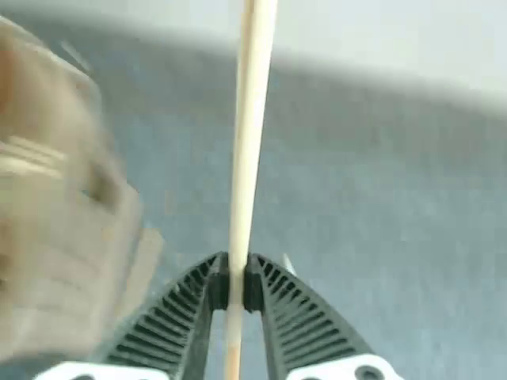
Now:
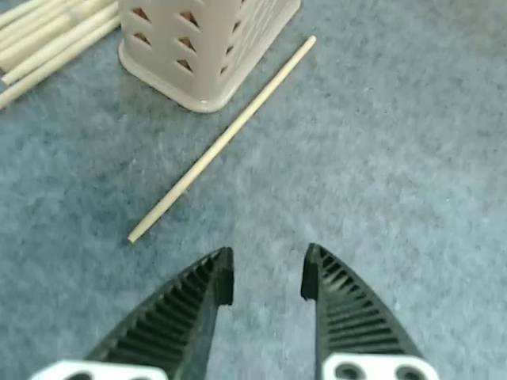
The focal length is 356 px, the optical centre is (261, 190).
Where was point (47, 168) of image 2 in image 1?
out of view
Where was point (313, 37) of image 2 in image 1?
[148, 225]
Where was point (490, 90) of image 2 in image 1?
[310, 188]
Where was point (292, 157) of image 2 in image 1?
hidden
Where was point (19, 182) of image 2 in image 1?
out of view
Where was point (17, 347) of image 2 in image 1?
out of view
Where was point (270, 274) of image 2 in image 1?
out of view
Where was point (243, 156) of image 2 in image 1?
hidden
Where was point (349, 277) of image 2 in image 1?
on the gripper
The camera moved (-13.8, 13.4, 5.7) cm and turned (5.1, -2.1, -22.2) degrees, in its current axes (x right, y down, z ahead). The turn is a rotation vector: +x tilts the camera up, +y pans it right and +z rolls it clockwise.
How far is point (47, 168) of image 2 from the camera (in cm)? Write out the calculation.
In image 1: out of view, so can't triangulate
Depth by eye: about 18.2 cm
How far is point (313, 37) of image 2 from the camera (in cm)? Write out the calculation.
In image 1: (148, 225)
Lens distortion: small
Without the rotation = (148, 225) rotated by (-5.1, 2.1, 22.2) degrees = (150, 213)
Shift in y = 213 - 37 = 176 px
Pixels from centre = 213 - 190 = 23 px
Depth = (focal length * move down - pixels from centre * move ahead) / shift = (356 * 13.4 - 23 * 5.7) / 176 = (4770.4 - 131.1) / 176 = 4639.3 / 176 = 26.4 cm
